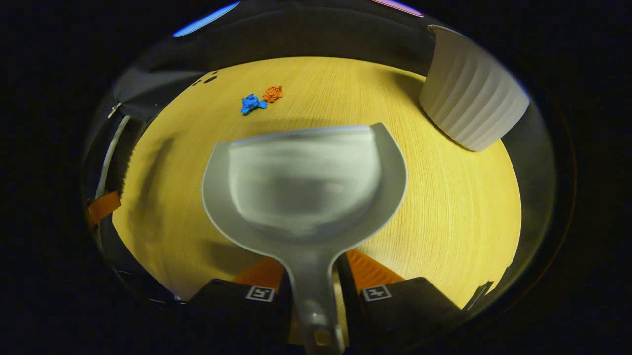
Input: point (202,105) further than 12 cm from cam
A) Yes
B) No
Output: A
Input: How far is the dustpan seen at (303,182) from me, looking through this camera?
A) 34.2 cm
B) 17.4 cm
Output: B
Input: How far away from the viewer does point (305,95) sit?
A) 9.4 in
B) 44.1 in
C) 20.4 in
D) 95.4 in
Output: A
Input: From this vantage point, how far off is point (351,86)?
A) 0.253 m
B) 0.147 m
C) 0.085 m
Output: A
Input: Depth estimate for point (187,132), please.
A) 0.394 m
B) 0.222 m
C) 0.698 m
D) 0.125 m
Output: B
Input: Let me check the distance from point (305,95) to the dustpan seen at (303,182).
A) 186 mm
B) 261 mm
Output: A
